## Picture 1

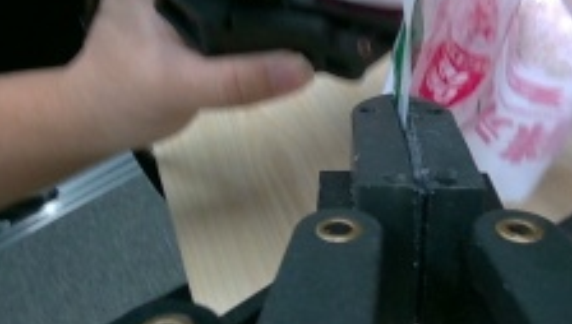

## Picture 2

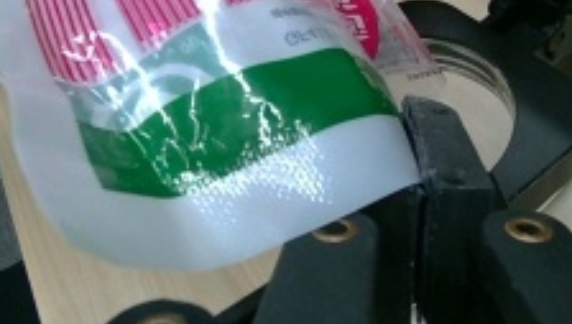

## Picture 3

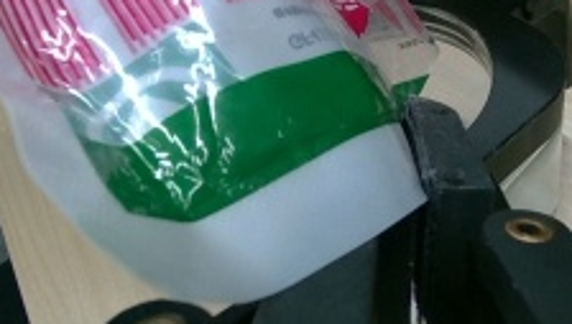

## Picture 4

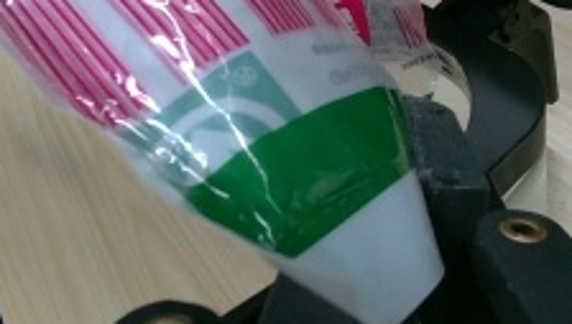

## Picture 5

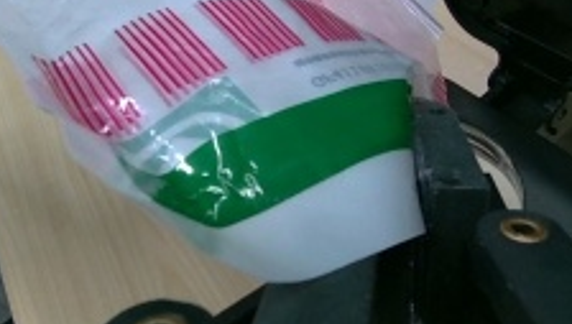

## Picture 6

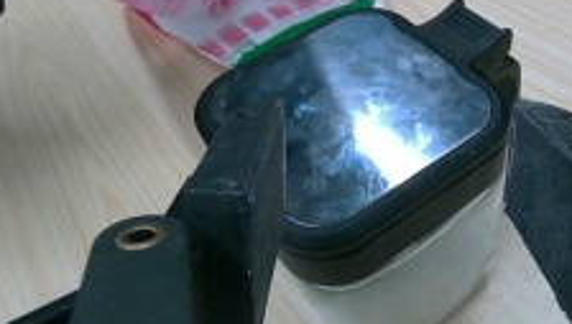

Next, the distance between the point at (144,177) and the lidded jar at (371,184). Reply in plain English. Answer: In the real scene, the point at (144,177) and the lidded jar at (371,184) are separated by 0.5 feet, point to point.
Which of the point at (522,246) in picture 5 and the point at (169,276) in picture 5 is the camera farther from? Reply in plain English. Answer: Ranking the point at (522,246) in picture 5 and the point at (169,276) in picture 5 by depth, the farther comes out as the point at (169,276) in picture 5.
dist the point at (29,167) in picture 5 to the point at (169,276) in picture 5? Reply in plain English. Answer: Straight-line distance, the point at (29,167) in picture 5 to the point at (169,276) in picture 5: 0.5 feet.
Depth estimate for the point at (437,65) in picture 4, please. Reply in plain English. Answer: The point at (437,65) in picture 4 is at a depth of 0.4 feet.
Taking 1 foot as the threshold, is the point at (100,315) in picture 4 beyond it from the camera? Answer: nope
